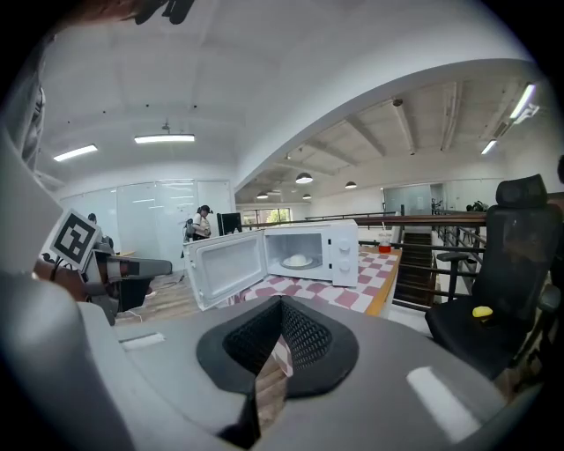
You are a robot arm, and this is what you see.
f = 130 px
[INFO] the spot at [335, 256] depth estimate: 0.49 m.
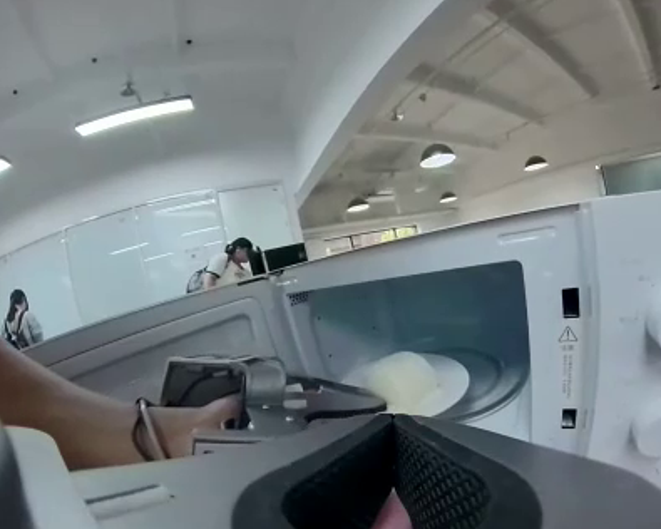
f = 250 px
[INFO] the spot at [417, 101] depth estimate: 3.35 m.
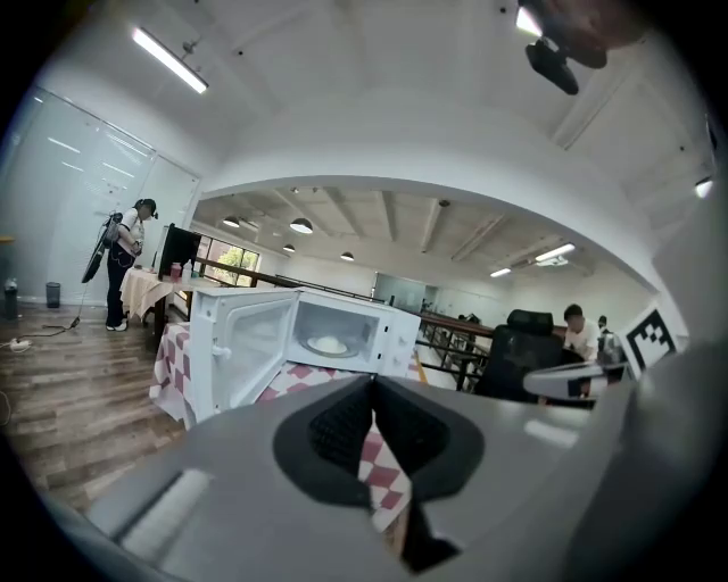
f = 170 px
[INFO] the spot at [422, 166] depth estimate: 1.39 m.
